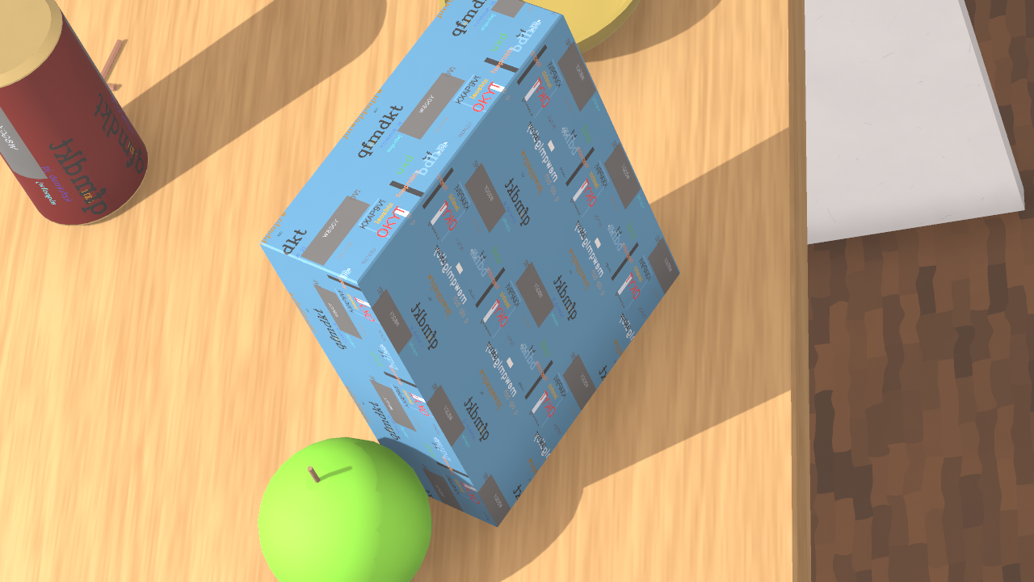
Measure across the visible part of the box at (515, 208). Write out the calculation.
True size ≈ 18.0 cm
Opposite edges: (359, 409), (601, 98)
Size in pixels = √((601 - 359)² + (409 - 98)²) = 394 px
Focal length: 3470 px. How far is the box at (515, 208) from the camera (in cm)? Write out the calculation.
Depth = focal length · true size / size in pixels = 3470 · 18.0 / 394 = 158.5 cm
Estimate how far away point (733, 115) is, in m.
1.73
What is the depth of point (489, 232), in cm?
154.0
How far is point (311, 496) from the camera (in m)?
1.57
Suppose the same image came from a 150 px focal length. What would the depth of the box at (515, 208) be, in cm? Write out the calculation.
Depth = focal length · true size / size in pixels = 150 · 18.0 / 394 = 6.9 cm
